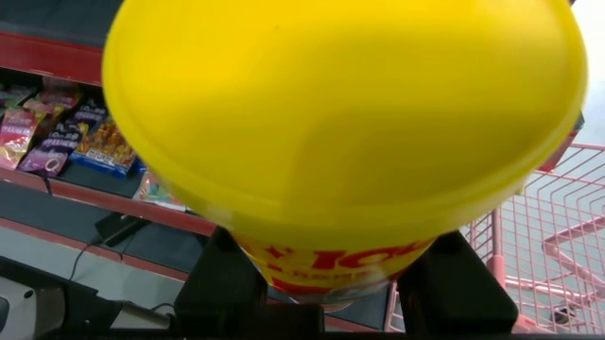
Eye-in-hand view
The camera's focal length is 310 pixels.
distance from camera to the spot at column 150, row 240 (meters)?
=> 1.070 meters
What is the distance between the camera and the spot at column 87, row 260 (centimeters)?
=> 112.2 centimeters
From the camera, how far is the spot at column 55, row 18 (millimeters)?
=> 362 millimeters
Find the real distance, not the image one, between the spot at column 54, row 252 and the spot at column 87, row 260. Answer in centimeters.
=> 14.5 centimeters
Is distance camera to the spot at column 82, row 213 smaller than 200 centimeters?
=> yes
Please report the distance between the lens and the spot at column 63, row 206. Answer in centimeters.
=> 114.6 centimeters
